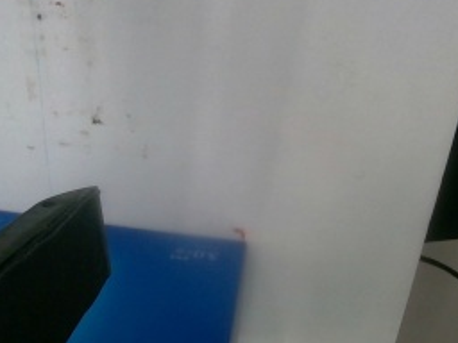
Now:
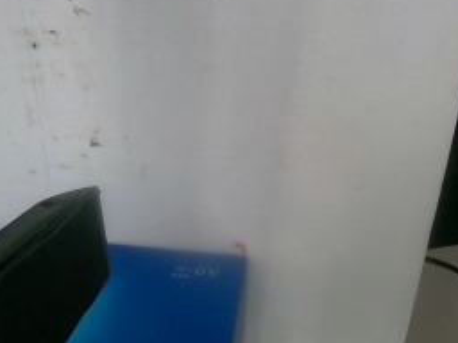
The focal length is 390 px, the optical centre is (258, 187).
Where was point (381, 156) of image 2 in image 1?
[385, 145]
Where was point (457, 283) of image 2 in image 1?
[442, 284]
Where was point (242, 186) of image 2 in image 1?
[244, 170]
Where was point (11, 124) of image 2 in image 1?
[11, 97]
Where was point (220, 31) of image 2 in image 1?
[231, 11]
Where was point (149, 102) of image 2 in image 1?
[154, 81]
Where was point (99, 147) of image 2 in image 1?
[101, 125]
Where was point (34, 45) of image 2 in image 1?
[39, 16]
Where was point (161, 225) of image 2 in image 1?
[161, 208]
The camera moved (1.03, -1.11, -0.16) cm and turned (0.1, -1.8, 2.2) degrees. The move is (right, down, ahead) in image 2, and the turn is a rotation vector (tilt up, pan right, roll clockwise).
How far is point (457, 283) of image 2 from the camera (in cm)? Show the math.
Match in image 1: (442, 284)
Lens distortion: small
Corrected for the turn = (442, 284) rotated by (-0.1, 1.8, -2.2) degrees = (461, 279)
Parallax in x = 461 − 457 = 4 px, too small to triangulate
Estimated depth ≈ 107.1 cm
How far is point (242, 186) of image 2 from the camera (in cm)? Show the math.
Match in image 1: (244, 170)
Lens distortion: small
Corrected for the turn = (244, 170) rotated by (-0.1, 1.8, -2.2) degrees = (256, 171)
Parallax in y = 171 − 186 = -15 px
Pixels from centre = 171 − 187 = -16 px
Depth = (focal length × move down − pixels from centre × move ahead) / parallax = (390 × (-1.11) − (-16) × (-0.16)) / (-15) = (-432.9 − 2.56) / (-15) = -435.46 / (-15) = 29.0 cm
